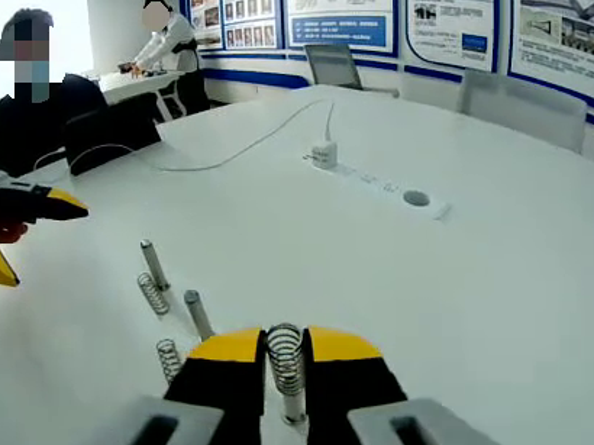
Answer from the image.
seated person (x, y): (35, 115)
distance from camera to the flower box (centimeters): no flower box in view
